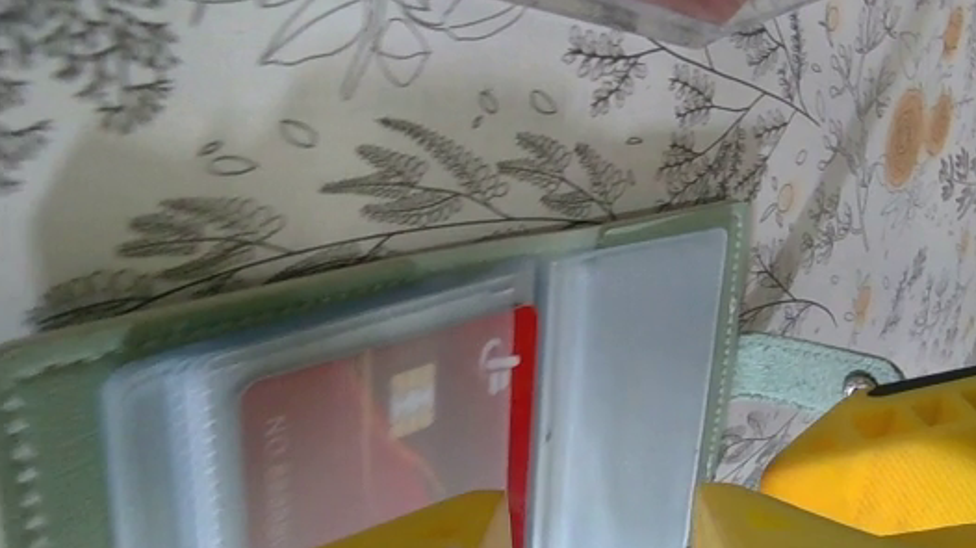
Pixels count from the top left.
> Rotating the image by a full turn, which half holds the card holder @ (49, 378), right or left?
Left.
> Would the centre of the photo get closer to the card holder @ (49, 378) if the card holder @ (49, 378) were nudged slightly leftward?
No.
